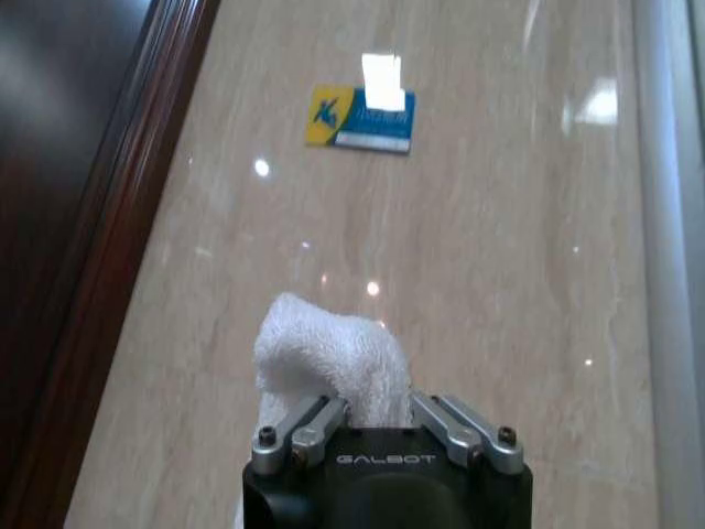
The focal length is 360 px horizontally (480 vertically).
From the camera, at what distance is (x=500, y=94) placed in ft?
1.267

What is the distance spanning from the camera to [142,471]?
1.077 feet

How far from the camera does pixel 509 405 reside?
0.303 metres

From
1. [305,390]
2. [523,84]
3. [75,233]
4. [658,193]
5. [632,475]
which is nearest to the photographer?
[305,390]

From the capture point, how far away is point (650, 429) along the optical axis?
0.931 ft

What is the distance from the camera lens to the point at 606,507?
27.5cm

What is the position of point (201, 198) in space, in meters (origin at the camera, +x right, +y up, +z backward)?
(-0.172, 0.061, -0.399)

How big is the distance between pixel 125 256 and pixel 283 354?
281 mm

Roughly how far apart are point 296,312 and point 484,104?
303mm

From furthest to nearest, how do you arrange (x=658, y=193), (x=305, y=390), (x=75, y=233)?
1. (x=75, y=233)
2. (x=658, y=193)
3. (x=305, y=390)

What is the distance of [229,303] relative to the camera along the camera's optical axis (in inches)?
14.21

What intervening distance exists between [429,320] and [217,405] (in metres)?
0.208

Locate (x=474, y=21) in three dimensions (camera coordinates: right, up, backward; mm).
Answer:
(140, 218, -413)

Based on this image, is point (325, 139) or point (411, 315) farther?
point (325, 139)

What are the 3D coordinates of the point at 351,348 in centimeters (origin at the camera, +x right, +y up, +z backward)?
(-0.1, -2.8, -17.3)

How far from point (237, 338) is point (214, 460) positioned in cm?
8.5

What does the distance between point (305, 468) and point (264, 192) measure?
0.304 m

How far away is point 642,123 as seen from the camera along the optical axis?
13.96 inches

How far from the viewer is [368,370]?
170 millimetres

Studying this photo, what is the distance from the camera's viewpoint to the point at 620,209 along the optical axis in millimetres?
333

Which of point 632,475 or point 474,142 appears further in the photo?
point 474,142

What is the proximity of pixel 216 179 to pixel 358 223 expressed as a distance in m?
0.170

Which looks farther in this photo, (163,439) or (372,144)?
(372,144)
